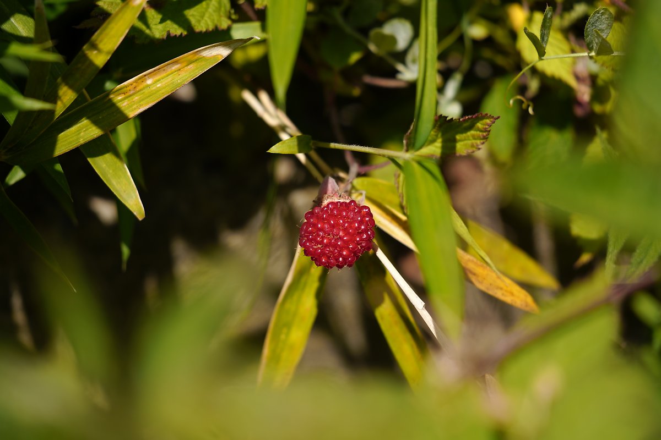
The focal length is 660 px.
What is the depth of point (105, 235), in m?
0.202
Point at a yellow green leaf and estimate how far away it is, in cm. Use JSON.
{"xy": [291, 322], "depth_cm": 15.3}
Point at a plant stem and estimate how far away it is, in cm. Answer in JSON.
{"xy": [363, 149], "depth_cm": 12.6}
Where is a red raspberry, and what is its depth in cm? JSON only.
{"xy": [337, 232], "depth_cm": 12.4}
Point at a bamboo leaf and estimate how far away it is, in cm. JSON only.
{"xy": [122, 103], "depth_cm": 12.5}
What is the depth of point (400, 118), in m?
0.187
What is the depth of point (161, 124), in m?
0.199
